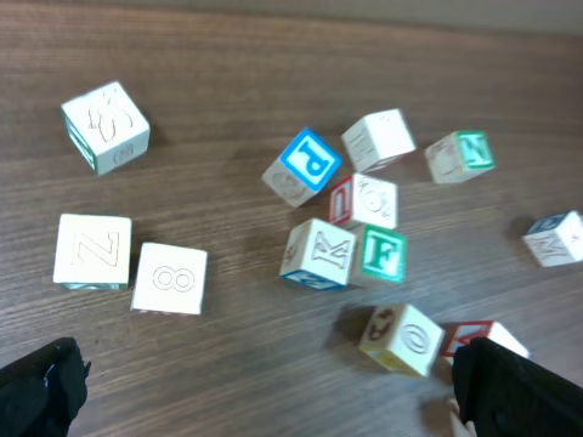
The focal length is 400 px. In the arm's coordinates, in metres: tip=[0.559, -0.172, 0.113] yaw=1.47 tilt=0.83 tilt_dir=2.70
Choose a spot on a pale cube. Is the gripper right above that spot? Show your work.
Pale cube: pixel (108, 128)
Going straight down, the gripper lands at: (192, 352)
Gap right in the image ≈ -0.051 m
Gap up in the image ≈ 0.101 m
Image right, in the arm's axes = (cos(yaw), sin(yaw)) = (cos(1.47), sin(1.47)) = (0.101, 0.995)
Image up, in the arm's axes = (-sin(yaw), cos(yaw)) = (-0.995, 0.101)
Move = gap right × image right + gap up × image up = -0.051 × (0.101, 0.995) + 0.101 × (-0.995, 0.101) = (-0.106, -0.041) m
New position = tip + move = (0.559, -0.172) + (-0.106, -0.041) = (0.453, -0.213) m
Distance to move = √((-0.106)² + (-0.041)²) = 0.114 m
Lined up (within 0.02 m)? 0.114 ≥ 0.02, so no
